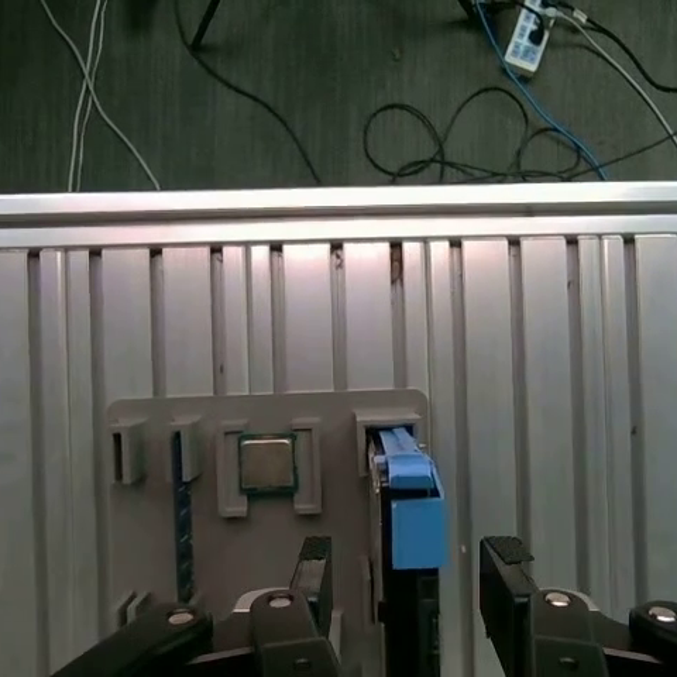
Seen from the camera, the grey holder near (x=336, y=416) lies at a depth of 363 millimetres.
A straight line from the chip near (x=267, y=461) to the disk near (x=411, y=509) would be 159 millimetres long.
Between the disk near (x=411, y=509) and the chip near (x=267, y=461), the one more in the foreground is the disk.
Measured across, the chip near (x=267, y=461) comes to 34 millimetres.
